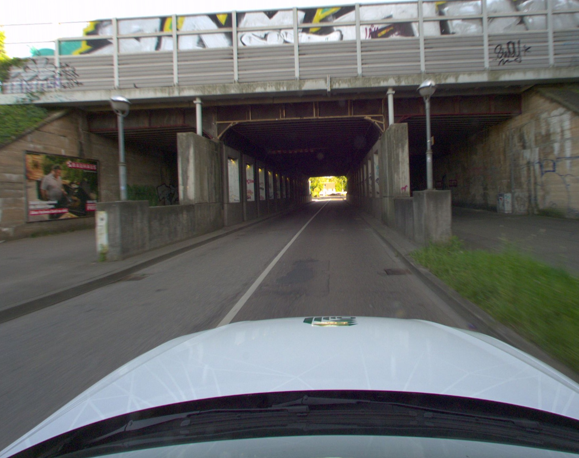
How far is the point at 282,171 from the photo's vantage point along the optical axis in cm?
3107

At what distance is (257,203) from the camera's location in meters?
21.5

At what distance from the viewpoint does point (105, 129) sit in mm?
15735

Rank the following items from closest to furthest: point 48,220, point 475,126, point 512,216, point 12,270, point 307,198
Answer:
point 12,270
point 512,216
point 48,220
point 475,126
point 307,198

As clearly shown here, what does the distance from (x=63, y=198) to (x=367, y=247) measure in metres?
12.9

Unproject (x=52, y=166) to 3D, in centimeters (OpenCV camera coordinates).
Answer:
(-945, -256, 1395)

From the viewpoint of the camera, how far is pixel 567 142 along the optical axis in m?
10.2

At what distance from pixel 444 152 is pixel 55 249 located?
22290 millimetres

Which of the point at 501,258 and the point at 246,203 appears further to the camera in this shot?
the point at 246,203

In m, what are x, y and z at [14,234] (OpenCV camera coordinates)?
(-9.62, 0.12, 12.63)

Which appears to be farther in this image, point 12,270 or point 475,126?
point 475,126

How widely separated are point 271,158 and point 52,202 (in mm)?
14868

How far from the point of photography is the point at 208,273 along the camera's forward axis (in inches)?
272

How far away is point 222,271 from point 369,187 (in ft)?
47.1

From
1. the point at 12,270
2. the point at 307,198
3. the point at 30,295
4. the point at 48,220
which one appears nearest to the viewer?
the point at 30,295

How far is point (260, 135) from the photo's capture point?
17454 millimetres

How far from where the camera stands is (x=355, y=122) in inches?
579

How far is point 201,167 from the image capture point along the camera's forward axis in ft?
41.7

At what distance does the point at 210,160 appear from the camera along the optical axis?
13.6 metres

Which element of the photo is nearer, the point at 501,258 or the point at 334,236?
the point at 501,258

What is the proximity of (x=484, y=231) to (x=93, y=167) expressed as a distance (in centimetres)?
1682

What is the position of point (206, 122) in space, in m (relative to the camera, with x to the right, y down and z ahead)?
(-3.77, -4.91, 14.94)

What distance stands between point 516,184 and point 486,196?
3.14 metres
